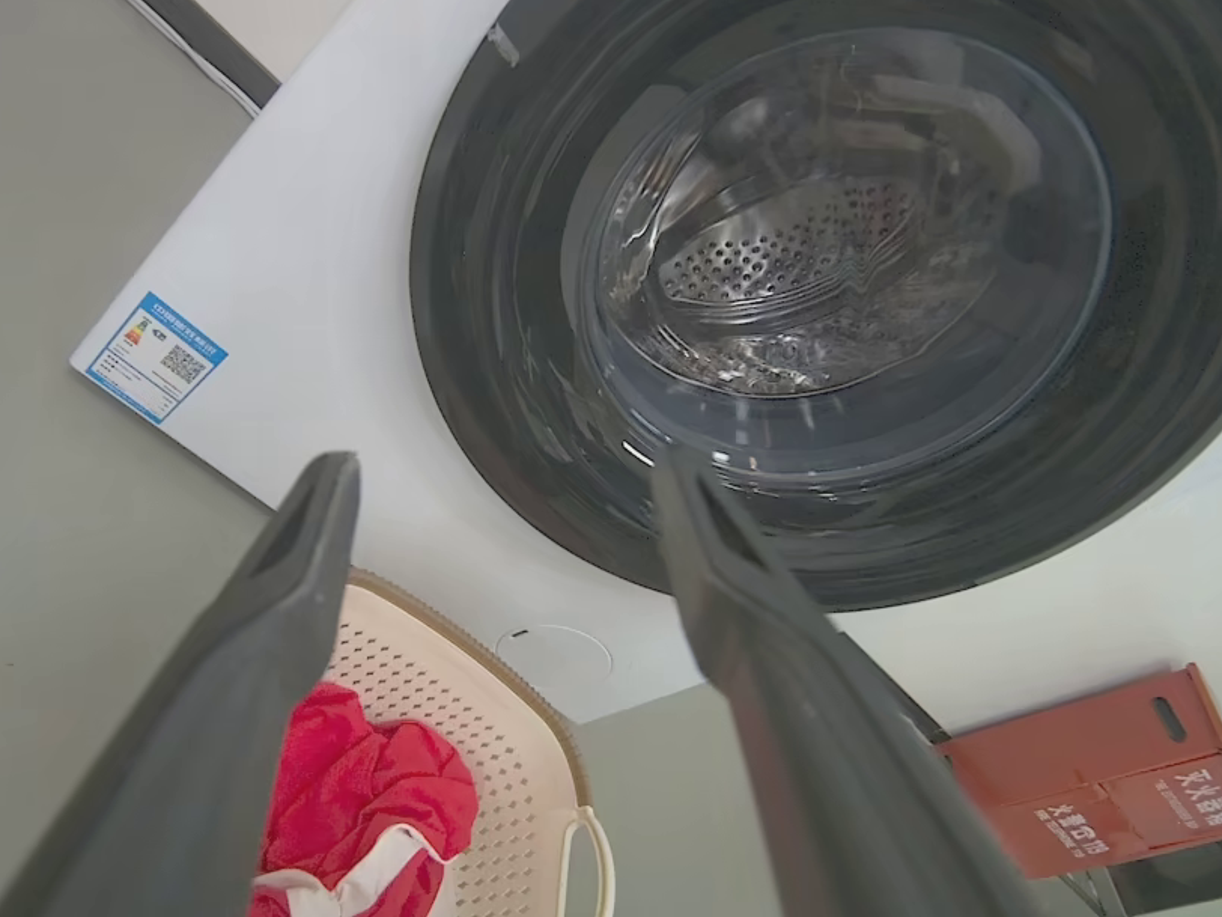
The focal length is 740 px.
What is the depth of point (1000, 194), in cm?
40.6
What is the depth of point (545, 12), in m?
0.329
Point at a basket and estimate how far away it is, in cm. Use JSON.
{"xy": [459, 714], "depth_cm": 56.5}
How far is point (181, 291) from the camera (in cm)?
48.8
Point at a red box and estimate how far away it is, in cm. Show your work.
Pixel: (1108, 785)
Opposite edges: (1081, 697), (1132, 861)
Span in the image = sqrt((1132 - 1081)^2 + (861 - 697)^2) = 172 px
Actual span: about 23.2 cm
Depth = focal length * actual span / span in the image = 740 * 23.2 / 172 = 99.8 cm
